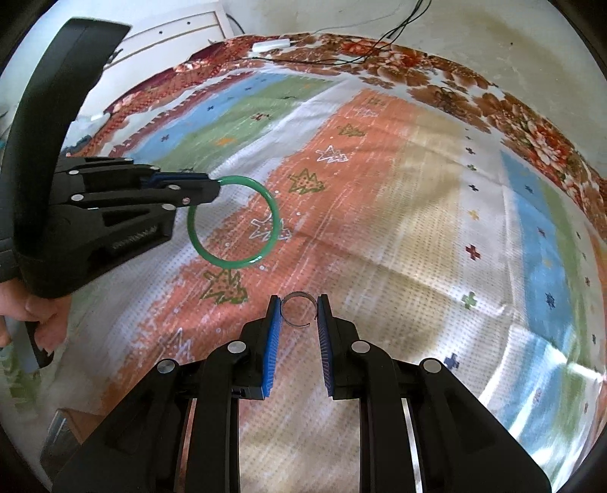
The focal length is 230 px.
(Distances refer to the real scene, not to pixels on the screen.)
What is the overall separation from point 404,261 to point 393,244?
19mm

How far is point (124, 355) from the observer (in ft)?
0.454

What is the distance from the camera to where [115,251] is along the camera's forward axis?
0.236 feet

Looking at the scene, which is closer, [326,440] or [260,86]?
[326,440]

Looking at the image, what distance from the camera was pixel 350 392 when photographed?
2.62 inches

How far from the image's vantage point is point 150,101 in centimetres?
43.6

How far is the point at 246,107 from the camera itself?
1.161ft

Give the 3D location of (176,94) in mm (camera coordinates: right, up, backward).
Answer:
(-328, 399, -441)

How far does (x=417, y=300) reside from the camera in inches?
6.63

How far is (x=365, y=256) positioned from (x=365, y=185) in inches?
3.59

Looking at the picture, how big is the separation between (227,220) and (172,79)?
0.684 m

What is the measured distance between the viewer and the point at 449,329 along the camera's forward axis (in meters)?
0.152

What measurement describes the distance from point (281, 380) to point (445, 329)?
0.430 feet

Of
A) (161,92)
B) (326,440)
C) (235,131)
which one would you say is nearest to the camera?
(326,440)

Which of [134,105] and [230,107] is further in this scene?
[134,105]

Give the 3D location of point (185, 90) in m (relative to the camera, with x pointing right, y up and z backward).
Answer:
(-0.307, 0.413, -0.450)

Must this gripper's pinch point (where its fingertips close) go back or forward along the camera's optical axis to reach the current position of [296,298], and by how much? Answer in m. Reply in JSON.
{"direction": "forward", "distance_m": 0.046}

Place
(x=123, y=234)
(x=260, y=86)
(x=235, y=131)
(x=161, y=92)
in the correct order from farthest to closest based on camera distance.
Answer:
(x=161, y=92) > (x=260, y=86) > (x=235, y=131) > (x=123, y=234)

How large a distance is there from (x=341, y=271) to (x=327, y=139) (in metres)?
0.196

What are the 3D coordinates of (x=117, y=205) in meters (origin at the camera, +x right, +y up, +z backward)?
(-0.089, 0.020, -0.084)

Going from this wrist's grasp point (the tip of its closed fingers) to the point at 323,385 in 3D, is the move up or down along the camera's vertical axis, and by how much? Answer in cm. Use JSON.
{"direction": "down", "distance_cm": 5.7}

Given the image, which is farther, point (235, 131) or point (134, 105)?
point (134, 105)

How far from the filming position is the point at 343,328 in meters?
0.094

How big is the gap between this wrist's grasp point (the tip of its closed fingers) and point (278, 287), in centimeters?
5.6

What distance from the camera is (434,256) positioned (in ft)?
0.621

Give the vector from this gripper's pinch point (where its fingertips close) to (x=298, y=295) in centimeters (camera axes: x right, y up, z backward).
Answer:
(-0.4, 0.0, -4.7)
